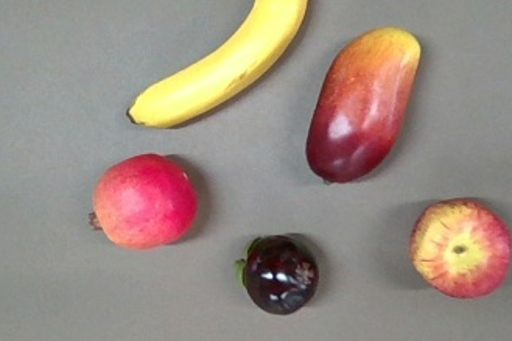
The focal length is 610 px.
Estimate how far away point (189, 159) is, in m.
0.51
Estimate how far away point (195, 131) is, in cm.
50.6
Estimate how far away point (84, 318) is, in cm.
54.1
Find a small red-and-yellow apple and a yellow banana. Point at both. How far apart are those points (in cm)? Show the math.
Small red-and-yellow apple: at (459, 240), depth ≈ 41.7 cm
Yellow banana: at (196, 89), depth ≈ 46.5 cm
Difference across the image ≈ 22.0 cm
Depth difference = 46.5 − 41.7 = 4.8 cm
Straight-line distance = √(difference across the image² + depth difference²) = √(22.0² + 4.8²) = 22.5 cm
